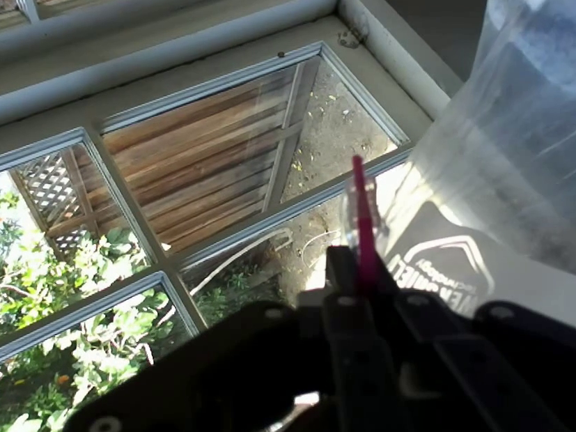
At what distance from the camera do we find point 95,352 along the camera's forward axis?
237.0 centimetres

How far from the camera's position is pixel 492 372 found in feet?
0.311

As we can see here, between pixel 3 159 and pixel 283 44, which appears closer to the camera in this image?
pixel 3 159

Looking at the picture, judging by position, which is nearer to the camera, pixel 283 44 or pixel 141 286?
pixel 141 286

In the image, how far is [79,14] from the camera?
2.338 ft

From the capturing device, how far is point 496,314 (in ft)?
0.402

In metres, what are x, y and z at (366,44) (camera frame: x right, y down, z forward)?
(0.133, -0.296, 0.897)

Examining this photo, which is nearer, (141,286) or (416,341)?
(416,341)

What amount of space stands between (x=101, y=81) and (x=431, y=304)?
74.2 cm

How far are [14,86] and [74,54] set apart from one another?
0.099 m

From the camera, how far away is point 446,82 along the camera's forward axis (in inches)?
32.25

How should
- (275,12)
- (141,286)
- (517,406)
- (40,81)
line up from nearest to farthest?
1. (517,406)
2. (141,286)
3. (40,81)
4. (275,12)

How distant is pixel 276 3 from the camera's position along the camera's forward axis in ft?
2.744

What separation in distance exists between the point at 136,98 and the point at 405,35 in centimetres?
44.2

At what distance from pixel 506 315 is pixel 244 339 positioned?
0.202 ft

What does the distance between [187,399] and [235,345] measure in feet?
0.059

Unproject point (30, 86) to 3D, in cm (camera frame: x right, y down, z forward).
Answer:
(-36.1, -18.2, 69.7)

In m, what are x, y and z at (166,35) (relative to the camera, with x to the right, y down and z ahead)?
(-0.186, -0.275, 0.774)

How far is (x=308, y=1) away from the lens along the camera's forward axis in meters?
0.865

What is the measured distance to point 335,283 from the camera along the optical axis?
0.140 metres

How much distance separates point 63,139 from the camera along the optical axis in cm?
73.6

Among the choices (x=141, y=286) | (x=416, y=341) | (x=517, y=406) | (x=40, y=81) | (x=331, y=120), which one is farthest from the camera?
(x=331, y=120)

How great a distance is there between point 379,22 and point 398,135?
0.613ft
